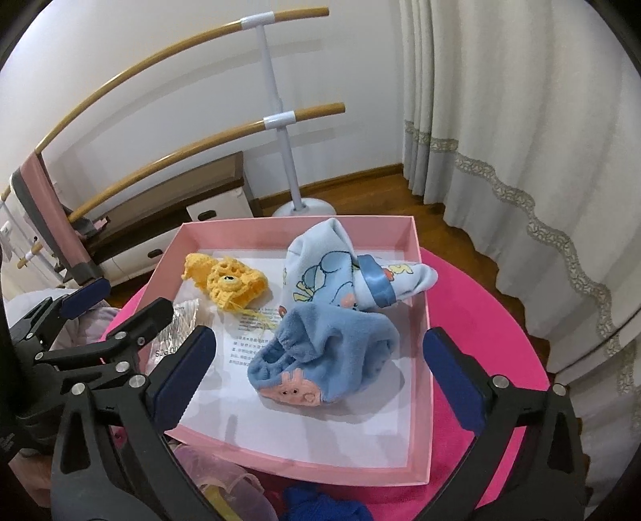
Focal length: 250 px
Taking depth into account, what's the distance between the point at column 375, row 425 and the point at column 233, row 239? (Unit: inches) Round it. Number only. -> 10
Taking depth into account, what's the distance between the point at column 248, row 378 and the point at column 215, row 320? (Unit: inches) Round it. Number only. -> 3
Taking depth into account, what's the distance between the point at column 339, row 109 and the point at column 203, row 112? (Unit: inches) Round it. Number only. -> 28
How far is the point at column 215, row 320 from me, looking through this camera? (Unit: inches) Round it. Number only. -> 10
If you measured from the camera, would the point at column 233, row 239 or the point at column 174, row 317 be closer? -> point at column 174, row 317
Please report how much more distance separates the camera from the point at column 203, row 112 than from the point at column 375, row 425. (Unit: inches) Round it. Number only. -> 35
How far off is the point at column 339, row 109 from whoever took this picture? (Unit: inches) Round it. Number only. -> 36
